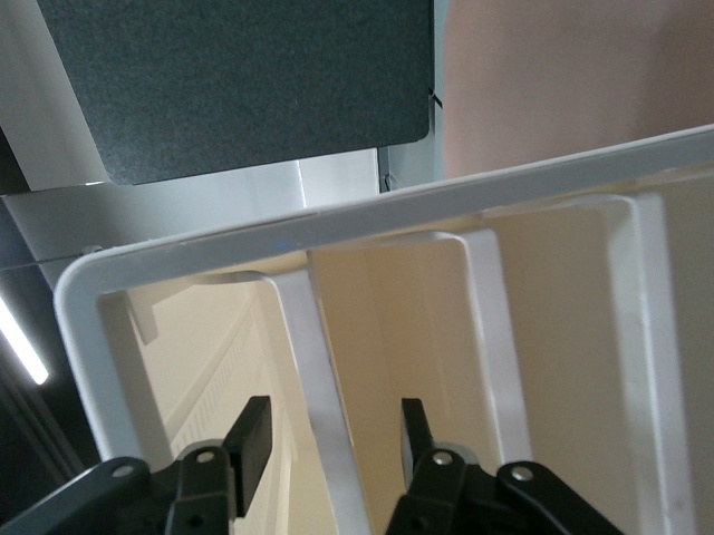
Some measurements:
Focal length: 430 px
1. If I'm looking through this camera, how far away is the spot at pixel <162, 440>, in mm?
153 mm from the camera.
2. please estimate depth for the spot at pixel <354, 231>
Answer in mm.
Roughly 140 mm.
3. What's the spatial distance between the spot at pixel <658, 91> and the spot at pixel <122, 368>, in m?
The distance is about 0.311 m.
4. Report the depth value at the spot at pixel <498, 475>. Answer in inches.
Approximately 4.4 in.
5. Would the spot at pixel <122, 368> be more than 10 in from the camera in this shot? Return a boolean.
false
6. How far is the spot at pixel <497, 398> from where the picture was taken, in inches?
Depth: 6.4 in.
